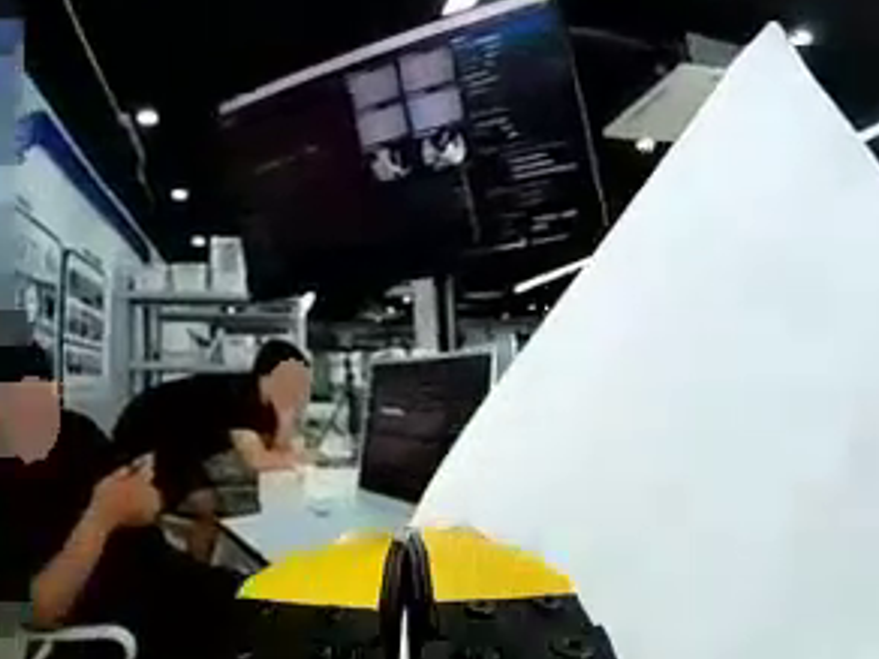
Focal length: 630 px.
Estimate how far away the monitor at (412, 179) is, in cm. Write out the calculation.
True size ≈ 34.3 cm
Edges: (382, 43), (434, 275)
Apparent size = √((434 − 382)² + (275 − 43)²) = 238 px
Depth = focal length × true size / apparent size = 630 × 34.3 / 238 = 90.8 cm
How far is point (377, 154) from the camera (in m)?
0.908
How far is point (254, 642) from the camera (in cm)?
7.0
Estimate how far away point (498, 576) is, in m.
0.088
